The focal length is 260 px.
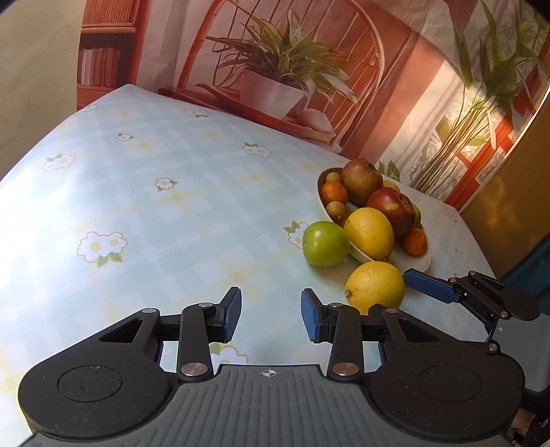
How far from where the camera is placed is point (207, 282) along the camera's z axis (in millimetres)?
207

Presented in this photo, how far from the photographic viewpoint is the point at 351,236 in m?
0.266

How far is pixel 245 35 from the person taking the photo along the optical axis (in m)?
0.410

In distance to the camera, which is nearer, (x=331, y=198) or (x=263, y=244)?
(x=263, y=244)

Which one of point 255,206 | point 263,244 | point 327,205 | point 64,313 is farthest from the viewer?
point 327,205

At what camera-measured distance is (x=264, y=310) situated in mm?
208

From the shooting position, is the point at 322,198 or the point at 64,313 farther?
the point at 322,198

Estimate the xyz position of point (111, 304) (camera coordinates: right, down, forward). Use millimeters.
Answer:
(-119, 54, 162)

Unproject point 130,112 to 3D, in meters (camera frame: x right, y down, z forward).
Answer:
(-0.223, -0.192, 0.336)

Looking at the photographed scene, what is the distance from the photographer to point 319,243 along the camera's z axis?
23.4 centimetres

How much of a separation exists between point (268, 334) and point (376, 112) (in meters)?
0.547

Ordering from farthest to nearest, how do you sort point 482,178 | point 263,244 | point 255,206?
point 482,178
point 255,206
point 263,244

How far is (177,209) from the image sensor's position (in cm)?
24.6

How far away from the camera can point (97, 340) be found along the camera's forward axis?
0.212 ft

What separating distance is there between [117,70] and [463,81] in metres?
0.831

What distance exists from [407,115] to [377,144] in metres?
0.114

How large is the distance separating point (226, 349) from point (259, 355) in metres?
0.026

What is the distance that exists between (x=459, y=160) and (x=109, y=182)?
0.802 m

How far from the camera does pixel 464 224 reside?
0.541 m

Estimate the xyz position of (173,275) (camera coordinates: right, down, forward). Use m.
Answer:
(-0.078, 0.035, 0.199)

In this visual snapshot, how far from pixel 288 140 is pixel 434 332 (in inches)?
16.61

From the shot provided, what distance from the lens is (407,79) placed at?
443mm

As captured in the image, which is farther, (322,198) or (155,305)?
(322,198)
